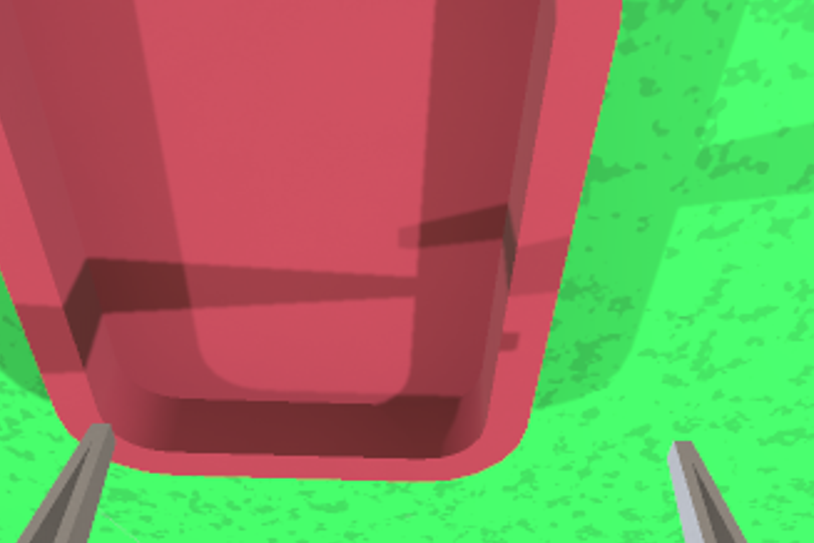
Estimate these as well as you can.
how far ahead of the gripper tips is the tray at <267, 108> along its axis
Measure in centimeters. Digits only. 3.5
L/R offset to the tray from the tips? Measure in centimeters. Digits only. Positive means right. -1.9
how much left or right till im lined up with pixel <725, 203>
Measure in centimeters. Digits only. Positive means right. 5.6
